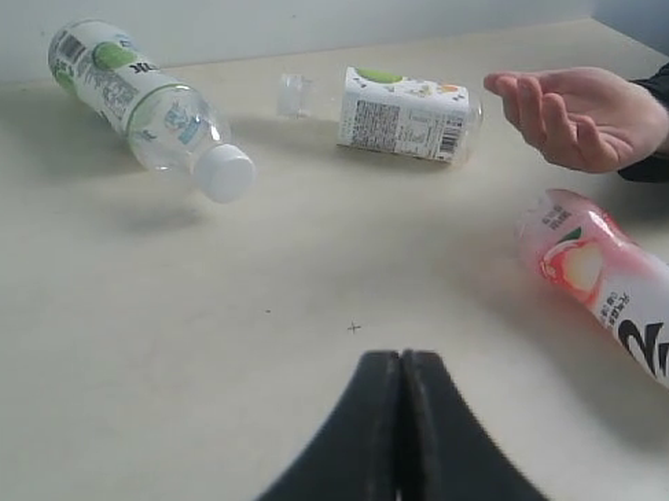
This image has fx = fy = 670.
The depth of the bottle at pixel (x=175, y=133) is 49.5 cm.
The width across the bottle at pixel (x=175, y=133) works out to 5.7 cm.
